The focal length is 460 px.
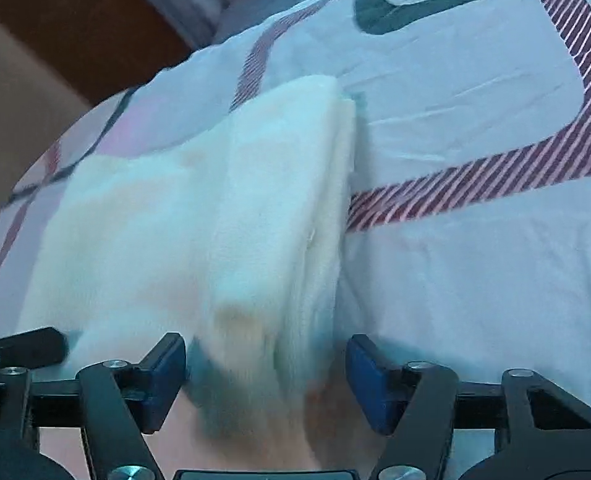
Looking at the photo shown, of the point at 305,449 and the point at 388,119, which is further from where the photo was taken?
the point at 388,119

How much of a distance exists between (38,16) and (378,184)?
7.804 ft

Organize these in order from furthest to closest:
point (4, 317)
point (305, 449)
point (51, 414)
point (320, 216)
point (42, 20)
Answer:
1. point (42, 20)
2. point (4, 317)
3. point (320, 216)
4. point (305, 449)
5. point (51, 414)

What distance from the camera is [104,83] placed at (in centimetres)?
215.7

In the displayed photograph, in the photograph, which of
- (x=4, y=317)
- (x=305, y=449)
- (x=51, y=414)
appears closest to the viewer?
(x=51, y=414)

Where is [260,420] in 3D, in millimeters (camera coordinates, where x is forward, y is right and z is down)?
(124, -9, 51)

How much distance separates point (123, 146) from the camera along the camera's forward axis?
14.82 inches

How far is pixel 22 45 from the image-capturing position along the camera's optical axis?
199.4 cm

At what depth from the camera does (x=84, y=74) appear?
2123 mm

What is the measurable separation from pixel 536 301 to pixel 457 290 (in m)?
0.03

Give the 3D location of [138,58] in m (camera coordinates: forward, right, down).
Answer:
(1.989, -0.743, -0.871)

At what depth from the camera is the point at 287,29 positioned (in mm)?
335

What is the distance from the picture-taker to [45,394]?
79 millimetres

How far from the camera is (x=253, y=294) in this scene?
0.13m

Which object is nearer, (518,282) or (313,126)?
(518,282)

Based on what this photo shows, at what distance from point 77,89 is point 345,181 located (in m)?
2.50

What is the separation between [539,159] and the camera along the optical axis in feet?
0.46

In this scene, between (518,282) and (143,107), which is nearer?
(518,282)

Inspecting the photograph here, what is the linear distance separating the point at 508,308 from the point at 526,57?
113mm

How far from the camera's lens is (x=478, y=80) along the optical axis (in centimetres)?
17.5

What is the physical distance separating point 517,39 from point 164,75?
14.49 inches

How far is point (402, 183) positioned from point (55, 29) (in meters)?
2.37

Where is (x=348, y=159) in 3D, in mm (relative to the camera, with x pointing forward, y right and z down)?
(174, 20, -31)
